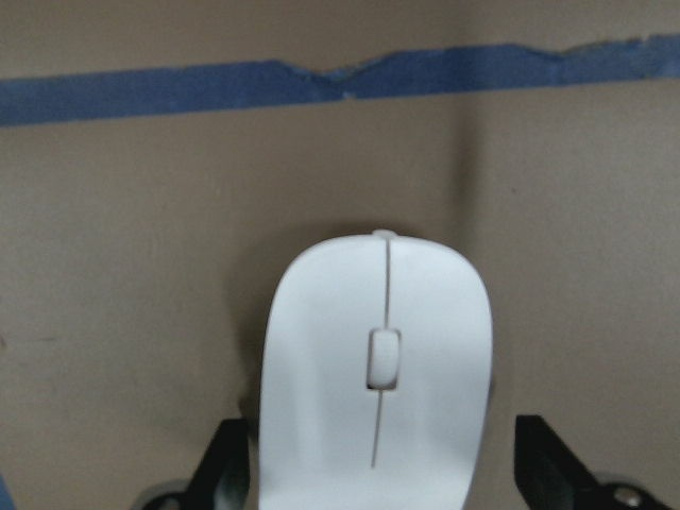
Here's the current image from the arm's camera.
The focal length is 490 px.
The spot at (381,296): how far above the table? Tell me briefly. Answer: Measured up from the table, the spot at (381,296) is at 1.6 centimetres.
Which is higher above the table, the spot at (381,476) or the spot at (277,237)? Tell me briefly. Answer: Of the spot at (381,476) and the spot at (277,237), the spot at (381,476) is higher.
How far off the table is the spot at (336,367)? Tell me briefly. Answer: Relative to the table, the height of the spot at (336,367) is 1.9 centimetres.
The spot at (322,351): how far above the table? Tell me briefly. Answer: The spot at (322,351) is 1.8 centimetres above the table.
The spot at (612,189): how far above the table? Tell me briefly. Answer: Relative to the table, the height of the spot at (612,189) is 0.0 centimetres.
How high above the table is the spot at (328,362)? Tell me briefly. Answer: Measured up from the table, the spot at (328,362) is at 1.8 centimetres.
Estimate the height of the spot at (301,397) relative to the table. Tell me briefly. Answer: Measured up from the table, the spot at (301,397) is at 1.9 centimetres.
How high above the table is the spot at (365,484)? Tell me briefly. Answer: Measured up from the table, the spot at (365,484) is at 2.2 centimetres.
